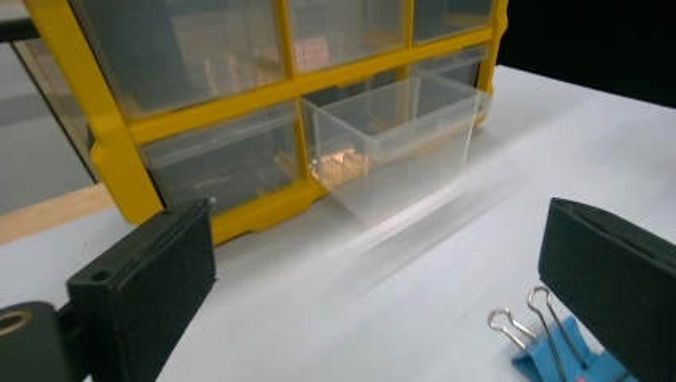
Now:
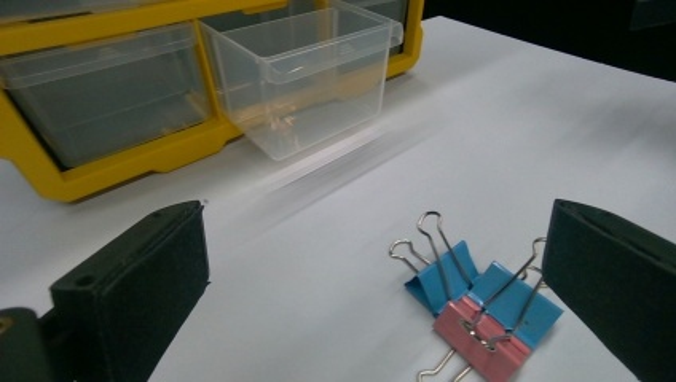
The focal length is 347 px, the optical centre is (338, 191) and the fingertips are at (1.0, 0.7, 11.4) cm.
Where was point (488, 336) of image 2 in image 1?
out of view
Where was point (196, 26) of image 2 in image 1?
[298, 102]
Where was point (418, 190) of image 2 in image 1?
[507, 255]
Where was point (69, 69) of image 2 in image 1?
[196, 147]
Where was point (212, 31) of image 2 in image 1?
[313, 106]
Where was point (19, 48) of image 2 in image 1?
[163, 133]
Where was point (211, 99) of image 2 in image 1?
[302, 163]
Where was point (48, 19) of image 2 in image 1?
[186, 108]
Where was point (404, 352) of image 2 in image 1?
out of view
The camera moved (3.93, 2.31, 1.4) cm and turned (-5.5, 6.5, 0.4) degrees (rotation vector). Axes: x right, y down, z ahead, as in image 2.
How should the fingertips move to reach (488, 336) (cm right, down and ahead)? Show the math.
Match in image 1: out of view, so can't triangulate
Depth ~ 17.9 cm
Right of the camera = (x - centre x) * depth / focal length = (488 - 338) * 17.9 / 347 = 7.7 cm
Down from the camera = (y - centre y) * depth / focal length = (336 - 191) * 17.9 / 347 = 7.5 cm
Offset = (right, down, depth) - fingertips = (7.7, 7.5, 17.9) - (1.0, 0.7, 11.4) = (6.7, 6.8, 6.5) cm
Between the fingers? no
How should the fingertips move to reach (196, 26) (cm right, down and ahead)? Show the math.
Match in image 1: (298, 102)
Lens distortion: small
Corrected for the turn = (298, 102) rotated by (5.5, -6.5, -0.4) degrees = (255, 64)
Disparity in x = 255 - 196 = 59 px
Pixels from centre = 255 - 338 = -83 px
Depth = (focal length * move right - pixels from centre * move ahead) / disparity = (347 * 3.93 - (-83) * 1.4) / 59 = (1363.71 - (-116.2)) / 59 = 1479.91 / 59 = 25.1 cm
Right of the camera ~ -10.3 cm
Down from the camera ~ -12.1 cm
Offset = (right, down, depth) - fingertips = (-10.3, -12.1, 25.1) - (1.0, 0.7, 11.4) = (-11.3, -12.8, 13.7) cm
Between the fingers? no
